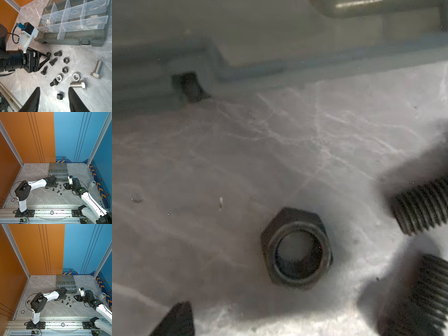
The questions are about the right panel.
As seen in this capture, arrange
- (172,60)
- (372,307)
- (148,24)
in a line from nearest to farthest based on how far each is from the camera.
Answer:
(172,60), (148,24), (372,307)

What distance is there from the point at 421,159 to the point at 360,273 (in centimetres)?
4.4

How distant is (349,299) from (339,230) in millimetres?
24

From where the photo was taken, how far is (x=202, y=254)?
4.57 inches

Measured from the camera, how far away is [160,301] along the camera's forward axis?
4.62 inches

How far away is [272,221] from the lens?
11.4cm

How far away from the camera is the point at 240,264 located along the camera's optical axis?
11.8 cm

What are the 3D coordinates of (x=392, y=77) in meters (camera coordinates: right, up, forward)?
(0.039, 0.030, 0.112)

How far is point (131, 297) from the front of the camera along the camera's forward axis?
0.382ft

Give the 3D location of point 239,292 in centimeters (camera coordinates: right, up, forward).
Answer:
(-1.4, -3.9, 11.9)

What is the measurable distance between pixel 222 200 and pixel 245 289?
0.098ft

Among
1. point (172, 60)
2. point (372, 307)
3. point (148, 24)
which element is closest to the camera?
point (172, 60)

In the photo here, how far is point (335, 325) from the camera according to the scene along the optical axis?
123 millimetres

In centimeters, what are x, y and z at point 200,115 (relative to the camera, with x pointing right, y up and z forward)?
(-2.6, 1.6, 10.9)

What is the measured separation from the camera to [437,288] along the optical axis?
0.110 metres

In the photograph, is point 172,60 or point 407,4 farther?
point 407,4

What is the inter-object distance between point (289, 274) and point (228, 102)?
0.179ft

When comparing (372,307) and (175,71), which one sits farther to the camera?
(372,307)

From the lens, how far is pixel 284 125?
0.112 m

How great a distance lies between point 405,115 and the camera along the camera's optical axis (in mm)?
115

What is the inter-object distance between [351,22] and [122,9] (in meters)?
0.072
